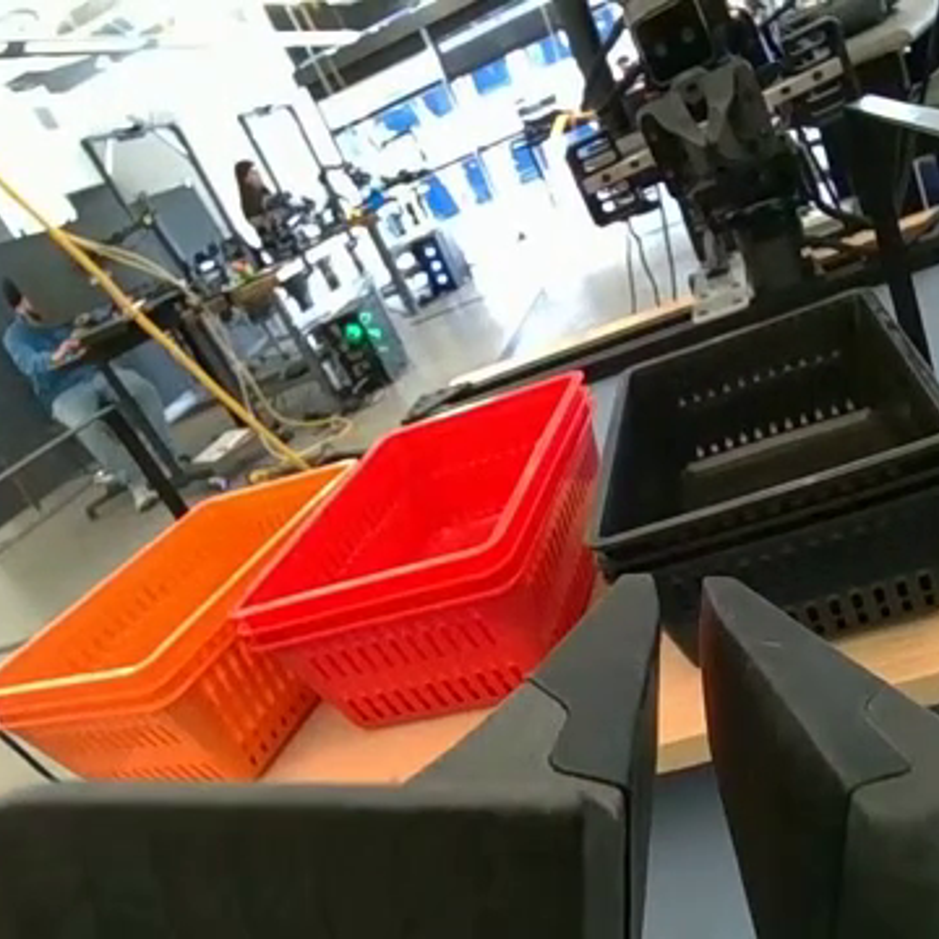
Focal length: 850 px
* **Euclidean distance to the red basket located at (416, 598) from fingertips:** 0.181 meters
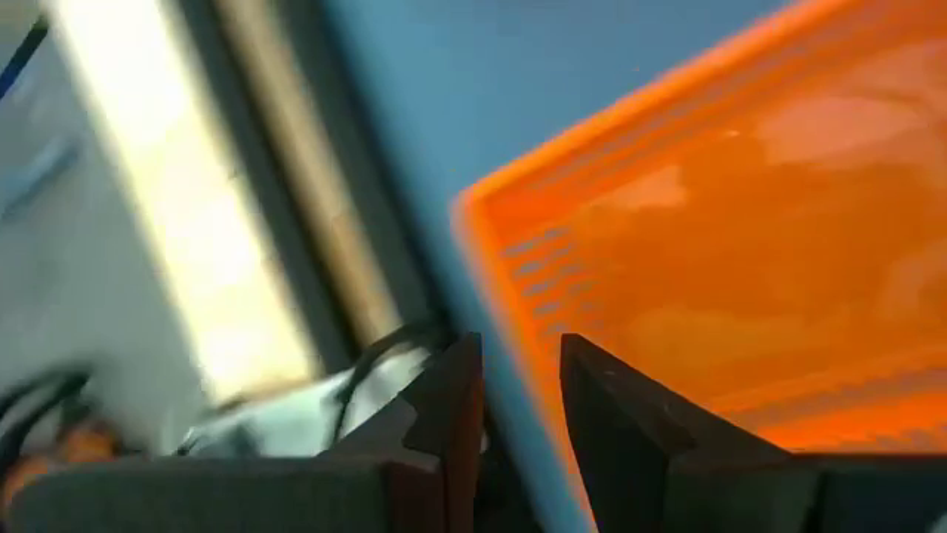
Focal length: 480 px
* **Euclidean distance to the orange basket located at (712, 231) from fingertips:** 0.087 meters
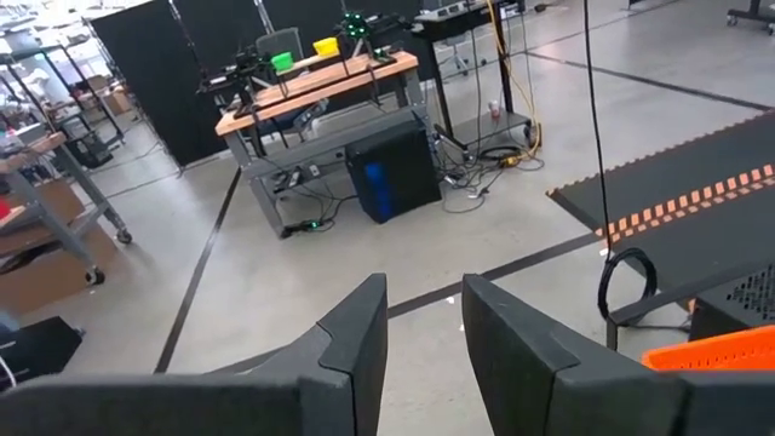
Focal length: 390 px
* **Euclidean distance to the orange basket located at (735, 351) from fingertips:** 0.355 meters
